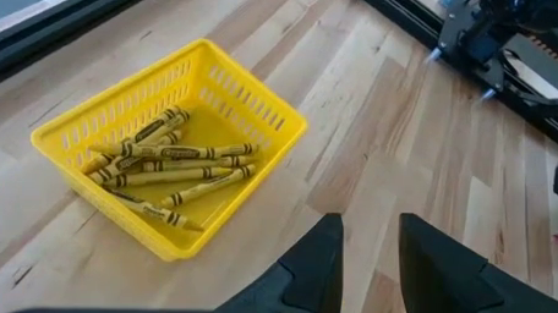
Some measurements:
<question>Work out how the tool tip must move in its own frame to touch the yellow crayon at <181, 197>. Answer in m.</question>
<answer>It's 0.125 m left, 0.066 m down and 0.166 m forward in the gripper's frame.</answer>
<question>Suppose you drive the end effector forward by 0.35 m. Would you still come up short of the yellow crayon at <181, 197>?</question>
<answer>no</answer>
